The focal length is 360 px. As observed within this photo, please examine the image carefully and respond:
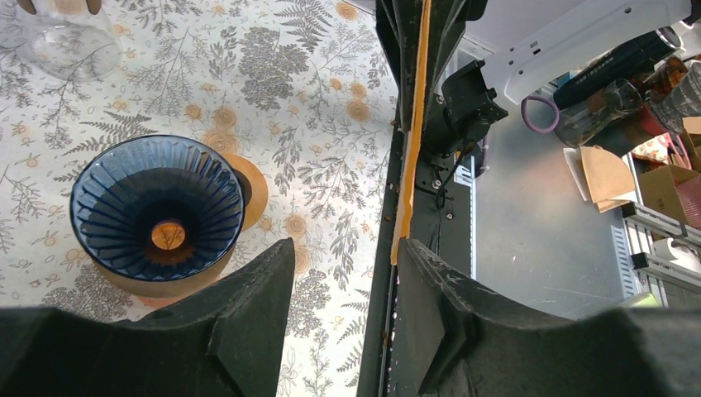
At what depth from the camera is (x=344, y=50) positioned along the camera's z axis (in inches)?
23.75

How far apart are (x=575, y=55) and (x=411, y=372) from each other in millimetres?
422

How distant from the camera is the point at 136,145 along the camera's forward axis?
8.90 inches

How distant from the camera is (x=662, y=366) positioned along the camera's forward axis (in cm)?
3.0

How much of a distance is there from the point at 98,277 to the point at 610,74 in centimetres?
87.8

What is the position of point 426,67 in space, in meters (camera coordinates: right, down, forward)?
(0.034, -0.061, 0.161)

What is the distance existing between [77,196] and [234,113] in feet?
0.987

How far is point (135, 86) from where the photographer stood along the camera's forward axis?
0.441m

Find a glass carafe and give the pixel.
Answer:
(58, 41)

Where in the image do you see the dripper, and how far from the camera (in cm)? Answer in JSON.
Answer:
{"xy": [156, 207], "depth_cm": 27.2}

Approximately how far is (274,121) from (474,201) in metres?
0.341

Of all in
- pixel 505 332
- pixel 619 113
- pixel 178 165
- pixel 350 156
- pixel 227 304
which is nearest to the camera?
pixel 505 332

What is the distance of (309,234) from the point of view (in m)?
0.456

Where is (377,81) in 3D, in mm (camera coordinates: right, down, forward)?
(43, -206, 606)

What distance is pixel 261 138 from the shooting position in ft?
1.578

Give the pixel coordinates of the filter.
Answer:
[411,141]

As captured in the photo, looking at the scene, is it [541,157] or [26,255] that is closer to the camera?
[26,255]

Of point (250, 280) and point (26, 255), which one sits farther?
point (26, 255)

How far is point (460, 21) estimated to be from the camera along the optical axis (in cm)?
20.0

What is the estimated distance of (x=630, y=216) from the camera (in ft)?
2.394
